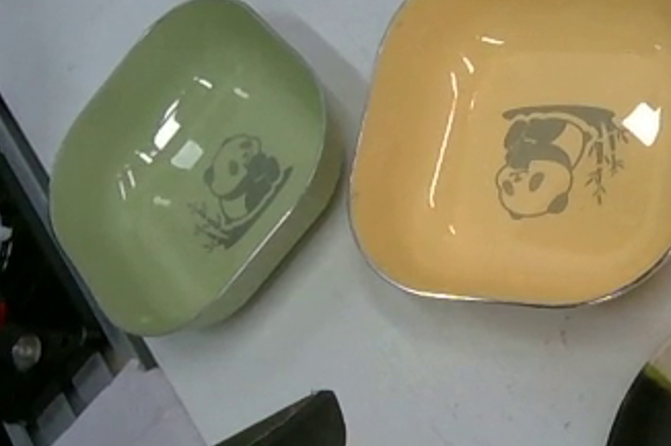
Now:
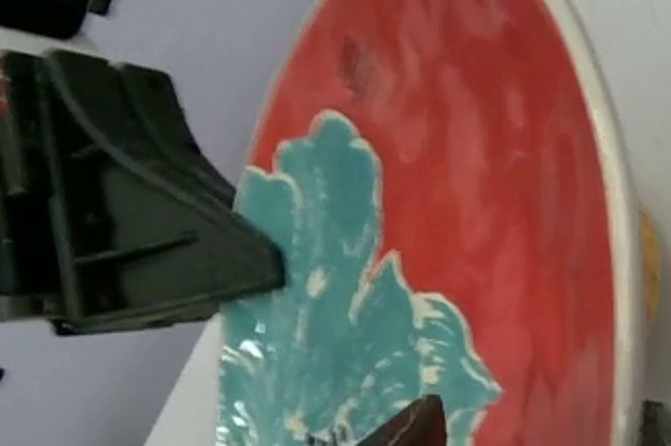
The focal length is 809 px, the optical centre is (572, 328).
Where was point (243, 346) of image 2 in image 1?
out of view
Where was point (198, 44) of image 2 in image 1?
out of view
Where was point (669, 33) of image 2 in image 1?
out of view
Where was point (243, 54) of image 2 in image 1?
out of view
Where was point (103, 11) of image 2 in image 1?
out of view
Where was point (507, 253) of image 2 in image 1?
out of view
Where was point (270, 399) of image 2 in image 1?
out of view
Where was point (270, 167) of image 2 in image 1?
out of view
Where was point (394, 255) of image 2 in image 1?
out of view
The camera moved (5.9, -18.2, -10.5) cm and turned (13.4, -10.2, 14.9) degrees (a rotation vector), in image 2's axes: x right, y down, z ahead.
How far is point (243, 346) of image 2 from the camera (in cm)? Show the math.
Same point in image 1: out of view, so can't triangulate
Depth by eye ≈ 27.5 cm
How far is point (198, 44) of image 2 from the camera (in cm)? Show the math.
Same point in image 1: out of view, so can't triangulate
Depth by eye ≈ 69.3 cm
